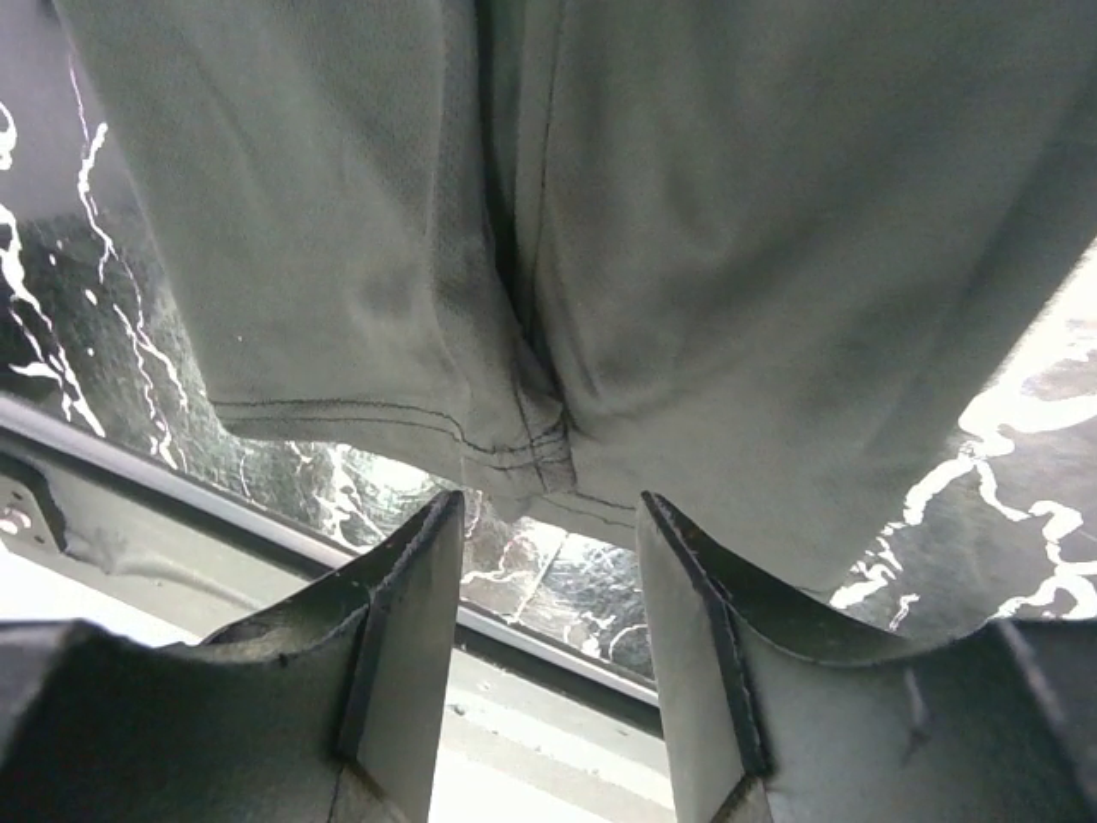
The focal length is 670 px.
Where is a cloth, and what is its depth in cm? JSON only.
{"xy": [561, 256], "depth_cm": 16.2}
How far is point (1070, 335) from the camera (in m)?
0.14
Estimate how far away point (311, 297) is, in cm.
19.5
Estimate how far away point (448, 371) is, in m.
0.19
